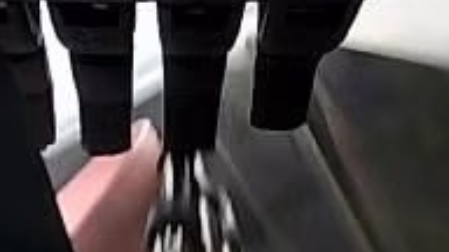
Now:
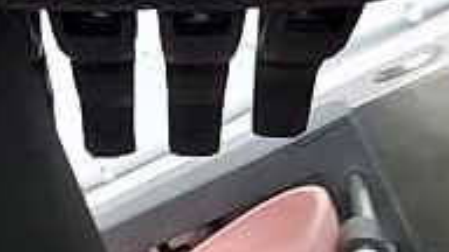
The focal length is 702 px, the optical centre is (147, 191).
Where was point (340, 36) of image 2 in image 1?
on the gripper
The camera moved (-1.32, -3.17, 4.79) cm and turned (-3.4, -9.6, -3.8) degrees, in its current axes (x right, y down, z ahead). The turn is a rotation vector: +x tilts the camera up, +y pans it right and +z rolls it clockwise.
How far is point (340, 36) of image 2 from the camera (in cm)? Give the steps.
Same point in image 1: it moves with the camera, so can't triangulate
Estimated depth ~ 11.7 cm
